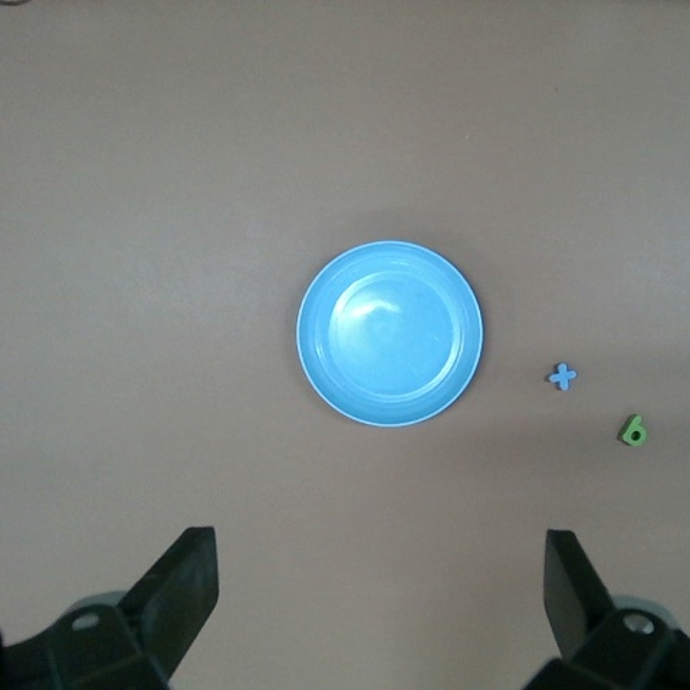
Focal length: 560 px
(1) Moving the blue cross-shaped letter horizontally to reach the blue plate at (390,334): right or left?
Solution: Left.
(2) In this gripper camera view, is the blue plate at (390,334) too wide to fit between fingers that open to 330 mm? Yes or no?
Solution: No.
